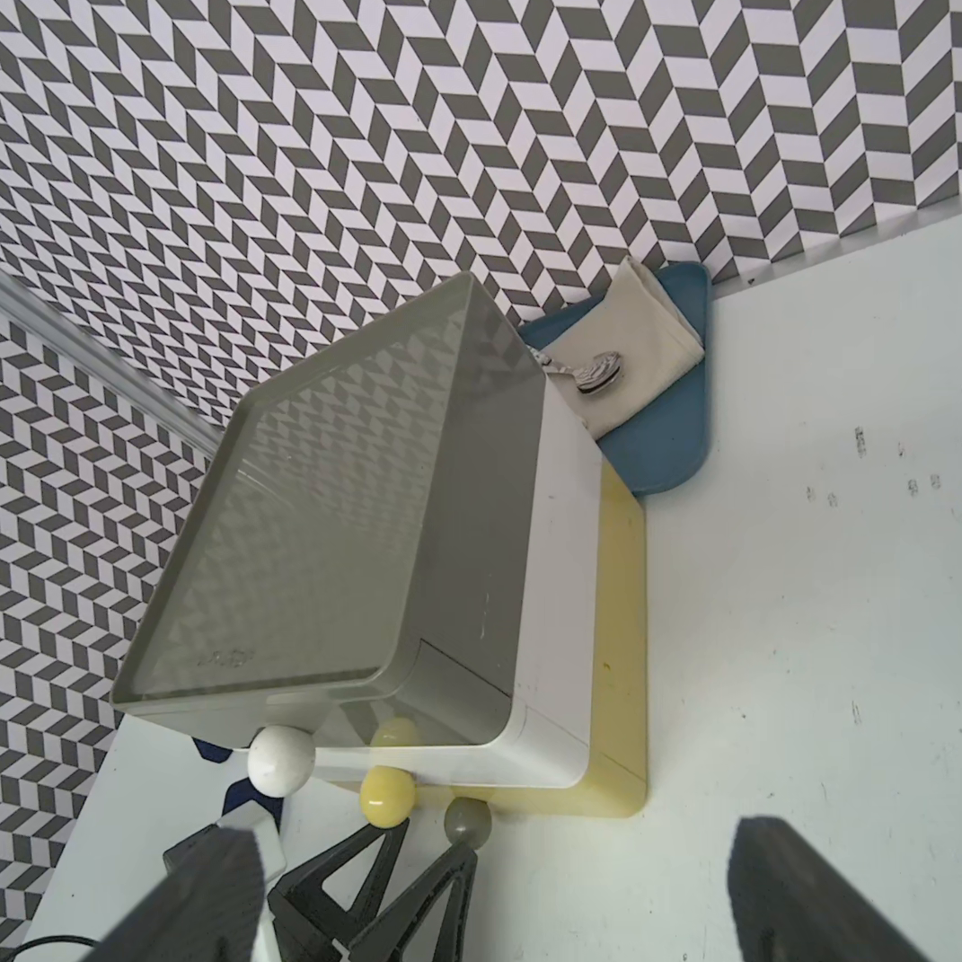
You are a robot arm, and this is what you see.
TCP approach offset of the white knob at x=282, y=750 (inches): 5
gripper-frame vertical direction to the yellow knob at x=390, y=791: down
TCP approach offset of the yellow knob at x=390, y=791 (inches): 6
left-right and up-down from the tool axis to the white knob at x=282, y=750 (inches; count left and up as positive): 3, -4
